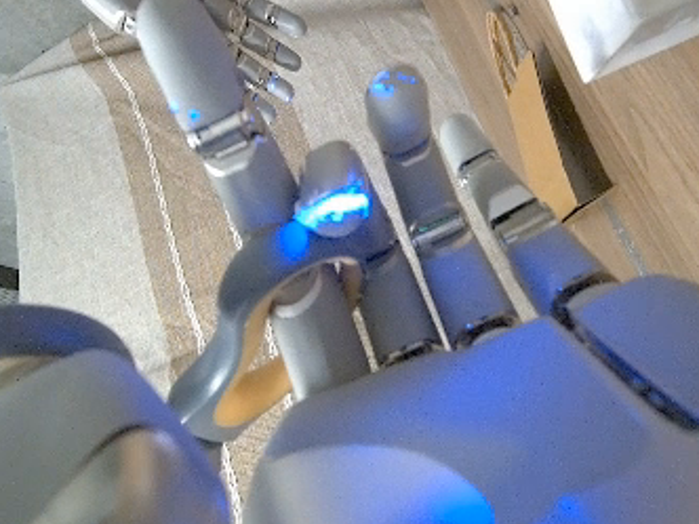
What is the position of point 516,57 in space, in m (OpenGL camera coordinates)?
(0.139, 0.157, -0.381)

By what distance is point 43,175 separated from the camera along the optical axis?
34.63 inches

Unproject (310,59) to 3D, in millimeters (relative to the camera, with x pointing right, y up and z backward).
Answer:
(-67, 317, -780)

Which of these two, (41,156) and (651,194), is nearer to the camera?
(651,194)

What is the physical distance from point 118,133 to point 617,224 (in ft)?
2.724

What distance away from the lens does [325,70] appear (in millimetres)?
768

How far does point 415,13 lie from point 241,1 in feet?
1.555

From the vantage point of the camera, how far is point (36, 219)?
856 millimetres

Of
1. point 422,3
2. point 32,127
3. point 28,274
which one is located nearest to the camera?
point 422,3

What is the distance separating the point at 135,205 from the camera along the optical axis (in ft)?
2.651

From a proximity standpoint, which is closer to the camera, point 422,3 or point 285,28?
point 285,28

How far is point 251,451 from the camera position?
64.5 centimetres

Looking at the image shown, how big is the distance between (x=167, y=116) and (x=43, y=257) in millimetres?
316

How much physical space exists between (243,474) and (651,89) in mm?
606

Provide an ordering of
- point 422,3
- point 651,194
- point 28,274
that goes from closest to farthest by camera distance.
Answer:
point 651,194
point 422,3
point 28,274

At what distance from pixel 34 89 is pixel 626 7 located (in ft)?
3.641

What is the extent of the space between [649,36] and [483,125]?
518 mm

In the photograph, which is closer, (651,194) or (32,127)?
(651,194)

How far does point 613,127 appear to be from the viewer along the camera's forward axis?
0.990 feet

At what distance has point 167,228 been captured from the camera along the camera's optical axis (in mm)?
780

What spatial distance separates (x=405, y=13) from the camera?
0.757 metres

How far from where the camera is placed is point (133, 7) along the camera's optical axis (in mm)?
275

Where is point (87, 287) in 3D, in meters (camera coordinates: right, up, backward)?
(-0.440, -0.037, -0.790)
